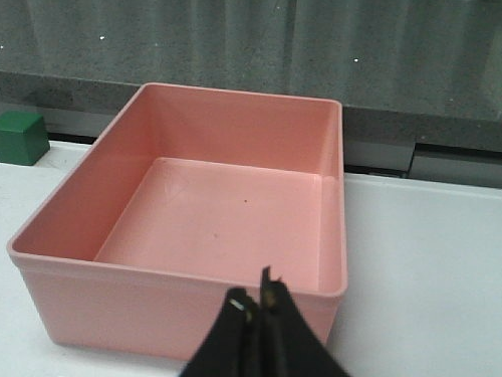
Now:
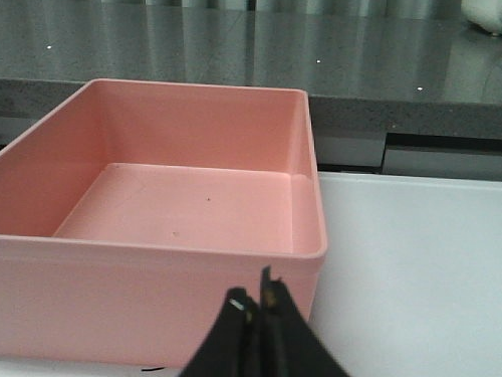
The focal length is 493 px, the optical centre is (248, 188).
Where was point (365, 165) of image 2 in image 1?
[393, 168]
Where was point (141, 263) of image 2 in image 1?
[191, 290]
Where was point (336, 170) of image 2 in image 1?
[365, 172]
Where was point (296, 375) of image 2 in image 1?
on the gripper
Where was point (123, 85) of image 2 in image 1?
[172, 91]
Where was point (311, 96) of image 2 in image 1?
[345, 105]
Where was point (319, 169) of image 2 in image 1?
[348, 172]
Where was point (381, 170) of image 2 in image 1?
[407, 174]
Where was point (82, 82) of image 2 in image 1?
[135, 85]
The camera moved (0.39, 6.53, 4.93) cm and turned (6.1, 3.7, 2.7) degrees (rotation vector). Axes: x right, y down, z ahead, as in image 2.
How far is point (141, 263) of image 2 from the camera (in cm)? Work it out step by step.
In image 1: (191, 290)
Lens distortion: small
Corrected for the turn = (191, 290) rotated by (-6.1, -3.7, -2.7) degrees = (163, 351)
Shift in y = 351 − 263 = 88 px
Pixels from centre = 351 − 188 = 163 px
Depth = (focal length × move down − pixels from centre × move ahead) ÷ shift = (493 × 6.53 − 163 × 4.93) ÷ 88 = (3219.29 − 803.59) ÷ 88 = 2415.7 ÷ 88 = 27.5 cm
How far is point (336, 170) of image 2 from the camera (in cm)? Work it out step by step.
In image 1: (365, 172)
Lens distortion: small
Corrected for the turn = (365, 172) rotated by (-6.1, -3.7, -2.7) degrees = (332, 220)
Shift in y = 220 − 170 = 50 px
Pixels from centre = 220 − 188 = 32 px
Depth = (focal length × move down − pixels from centre × move ahead) ÷ shift = (493 × 6.53 − 32 × 4.93) ÷ 50 = (3219.29 − 157.76) ÷ 50 = 3061.53 ÷ 50 = 61.2 cm
